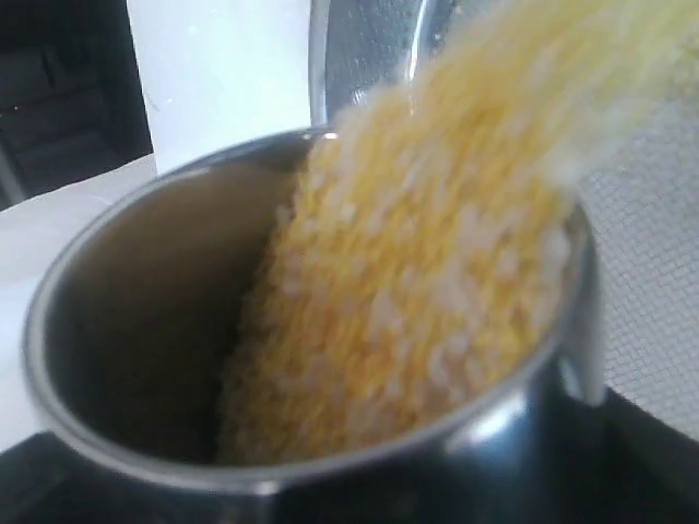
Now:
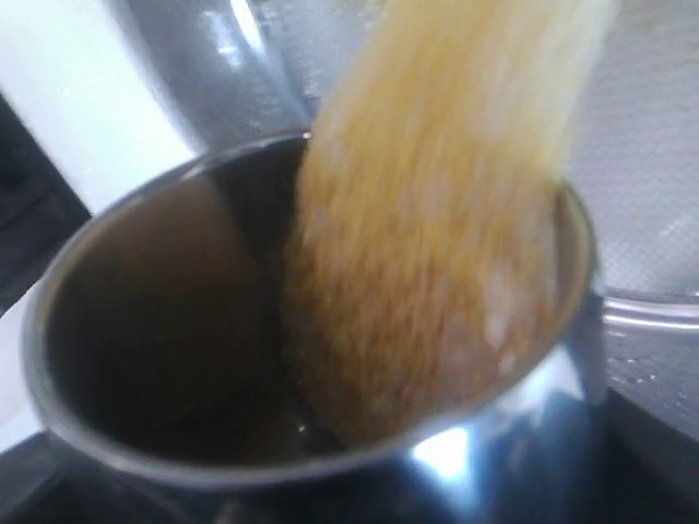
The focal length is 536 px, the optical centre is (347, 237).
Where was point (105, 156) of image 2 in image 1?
[195, 97]
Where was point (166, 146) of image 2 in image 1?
[261, 119]
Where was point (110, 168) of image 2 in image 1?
[194, 109]
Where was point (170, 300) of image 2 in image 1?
[270, 309]
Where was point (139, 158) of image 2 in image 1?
[228, 115]
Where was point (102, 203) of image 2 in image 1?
[167, 133]
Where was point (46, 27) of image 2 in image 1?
out of view
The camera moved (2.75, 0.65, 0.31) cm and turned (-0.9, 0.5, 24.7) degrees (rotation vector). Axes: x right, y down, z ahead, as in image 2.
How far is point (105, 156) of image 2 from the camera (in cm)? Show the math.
In image 1: (195, 97)
Lens distortion: small
Without the rotation = (195, 97) rotated by (0.9, -0.5, -24.7) degrees = (143, 166)
Disparity in x = 143 - 105 = 38 px
Pixels from centre = 143 - 347 = -204 px
Depth = (focal length * move right - pixels from centre * move ahead) / disparity = (536 * 2.75 - (-204) * 0.31) / 38 = (1474 - (-63.24)) / 38 = 1537.24 / 38 = 40.5 cm
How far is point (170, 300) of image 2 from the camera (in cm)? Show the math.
In image 1: (270, 309)
Lens distortion: small
Without the rotation = (270, 309) rotated by (0.9, -0.5, -24.7) degrees = (301, 327)
Disparity in x = 301 - 170 = 131 px
Pixels from centre = 301 - 347 = -46 px
Depth = (focal length * move right - pixels from centre * move ahead) / disparity = (536 * 2.75 - (-46) * 0.31) / 131 = (1474 - (-14.26)) / 131 = 1488.26 / 131 = 11.4 cm
